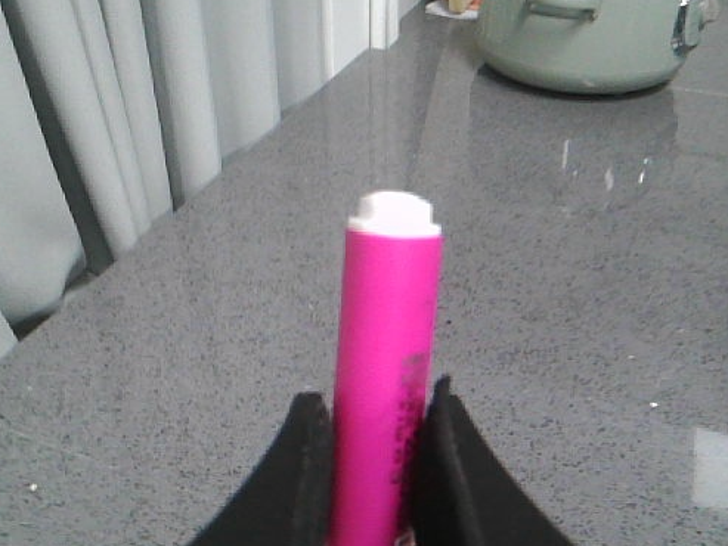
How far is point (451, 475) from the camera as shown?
0.290 feet

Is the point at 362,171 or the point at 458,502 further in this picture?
the point at 362,171

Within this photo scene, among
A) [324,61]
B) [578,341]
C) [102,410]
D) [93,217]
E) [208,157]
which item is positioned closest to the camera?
[102,410]

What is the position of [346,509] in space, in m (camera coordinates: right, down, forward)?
(-0.003, 0.036, 0.114)

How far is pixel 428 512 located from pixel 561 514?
0.31 meters

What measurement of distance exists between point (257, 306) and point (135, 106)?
19.1 centimetres

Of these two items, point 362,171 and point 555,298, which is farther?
point 362,171

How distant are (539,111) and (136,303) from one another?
1.603 feet

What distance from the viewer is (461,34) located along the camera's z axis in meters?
1.01

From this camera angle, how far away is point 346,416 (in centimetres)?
11.3

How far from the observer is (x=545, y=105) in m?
0.80

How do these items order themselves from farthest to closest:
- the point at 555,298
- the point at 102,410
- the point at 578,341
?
the point at 555,298
the point at 578,341
the point at 102,410

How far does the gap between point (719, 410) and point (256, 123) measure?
500 mm

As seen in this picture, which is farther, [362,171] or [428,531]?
[362,171]

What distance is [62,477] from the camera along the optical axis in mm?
400

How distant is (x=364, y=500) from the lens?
113mm

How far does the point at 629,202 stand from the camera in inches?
24.95

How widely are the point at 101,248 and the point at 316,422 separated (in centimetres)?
53.5

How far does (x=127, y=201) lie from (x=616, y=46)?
1.720 ft

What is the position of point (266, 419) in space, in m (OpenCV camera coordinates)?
(-0.057, 0.086, 0.433)

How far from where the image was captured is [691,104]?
80.8cm

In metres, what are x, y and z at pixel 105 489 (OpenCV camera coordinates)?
(-0.135, 0.113, 0.394)

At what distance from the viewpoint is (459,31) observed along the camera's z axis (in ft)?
3.32
